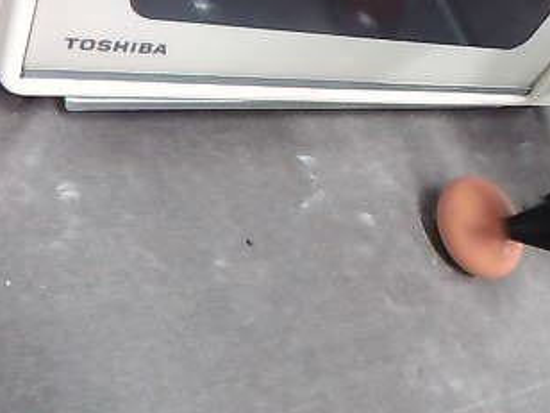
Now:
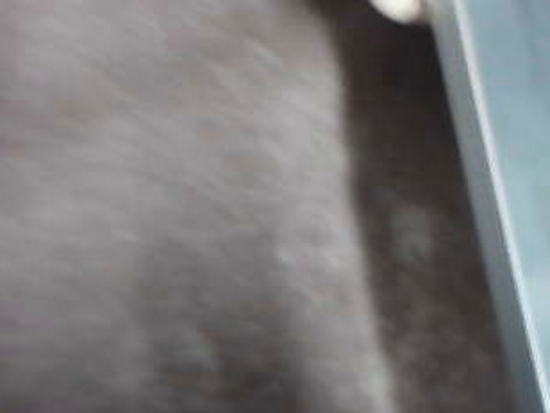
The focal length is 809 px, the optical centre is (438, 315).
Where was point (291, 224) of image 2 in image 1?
[4, 188]
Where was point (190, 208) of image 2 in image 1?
out of view
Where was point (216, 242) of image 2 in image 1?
out of view
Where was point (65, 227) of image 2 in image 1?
out of view
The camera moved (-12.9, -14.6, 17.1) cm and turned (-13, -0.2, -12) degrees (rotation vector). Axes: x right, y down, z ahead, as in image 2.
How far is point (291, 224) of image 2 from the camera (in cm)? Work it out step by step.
Same point in image 1: (4, 188)
Lens distortion: small
With the camera's turn undone = (4, 188) rotated by (13, 0.2, 12) degrees = (32, -106)
Disparity in y = -106 − 224 = -330 px
Pixels from centre = -106 − 315 = -421 px
Depth = (focal length × move down − pixels from centre × move ahead) ÷ disparity = (809 × (-14.6) − (-421) × 17.1) ÷ (-330) = (-11811.4 − (-7199.1)) ÷ (-330) = -4612.3 ÷ (-330) = 14.0 cm
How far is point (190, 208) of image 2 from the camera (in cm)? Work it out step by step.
Same point in image 1: out of view, so can't triangulate
Depth ≈ 13.0 cm
